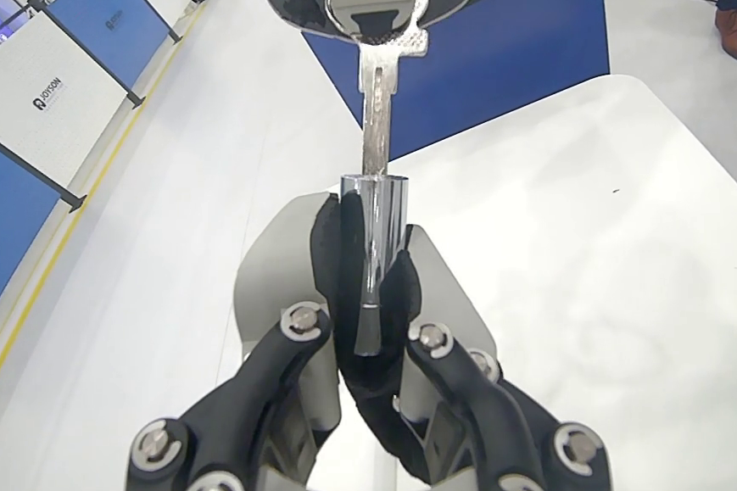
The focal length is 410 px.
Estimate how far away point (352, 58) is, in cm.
61.3
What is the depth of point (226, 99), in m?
2.91
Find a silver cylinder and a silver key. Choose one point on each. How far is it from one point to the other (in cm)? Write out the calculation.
Silver cylinder: pixel (381, 192), depth ~ 10.3 cm
Silver key: pixel (377, 78), depth ~ 11.2 cm
Gap in the image plane ~ 3.3 cm
Depth gap = 11.2 - 10.3 = 0.9 cm
Straight-line distance = sqrt(gap in the image plane**2 + depth gap**2) = sqrt(3.3**2 + 0.9**2) = 3.4 cm
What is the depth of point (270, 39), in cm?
325.3
